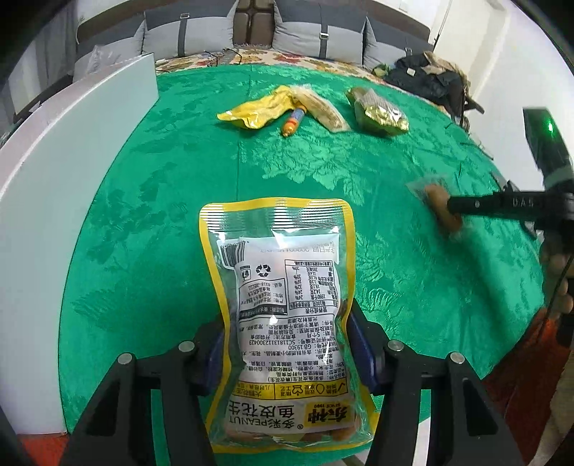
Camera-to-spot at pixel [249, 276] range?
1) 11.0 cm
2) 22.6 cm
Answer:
1
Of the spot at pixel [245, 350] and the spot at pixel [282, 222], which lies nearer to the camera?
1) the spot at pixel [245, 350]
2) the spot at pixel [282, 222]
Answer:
1
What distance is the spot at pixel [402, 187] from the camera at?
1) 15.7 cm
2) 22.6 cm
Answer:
2
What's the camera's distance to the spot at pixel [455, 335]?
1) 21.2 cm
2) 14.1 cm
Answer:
2
